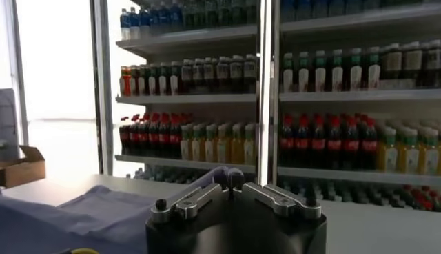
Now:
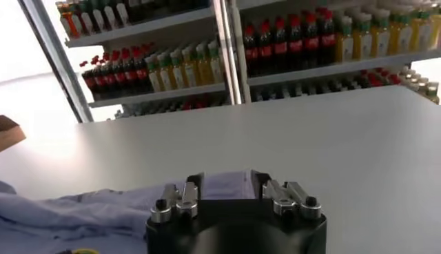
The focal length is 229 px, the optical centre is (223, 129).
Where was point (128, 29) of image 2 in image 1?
[174, 97]
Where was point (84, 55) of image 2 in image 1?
[127, 111]
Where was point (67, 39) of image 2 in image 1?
[118, 95]
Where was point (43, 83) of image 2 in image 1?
[83, 127]
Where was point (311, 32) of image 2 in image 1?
[351, 135]
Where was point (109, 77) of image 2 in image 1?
[143, 135]
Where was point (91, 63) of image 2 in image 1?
[132, 119]
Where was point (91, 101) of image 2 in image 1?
[119, 153]
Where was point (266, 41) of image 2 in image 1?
[303, 134]
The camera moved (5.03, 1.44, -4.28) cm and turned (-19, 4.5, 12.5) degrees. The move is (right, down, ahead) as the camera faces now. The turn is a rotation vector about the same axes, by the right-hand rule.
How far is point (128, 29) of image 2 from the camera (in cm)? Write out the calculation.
In image 1: (174, 97)
Lens distortion: small
With the camera's turn undone = (174, 97) rotated by (19, -4.5, -12.5) degrees = (133, 27)
Shift in x = 133 − 128 = 5 px, too small to triangulate
Estimated depth ≈ 117.8 cm
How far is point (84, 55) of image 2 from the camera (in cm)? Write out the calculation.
In image 1: (127, 111)
Lens distortion: small
With the camera's turn undone = (127, 111) rotated by (19, -4.5, -12.5) degrees = (87, 55)
Shift in x = 87 − 84 = 3 px, too small to triangulate
Estimated depth ≈ 200.8 cm
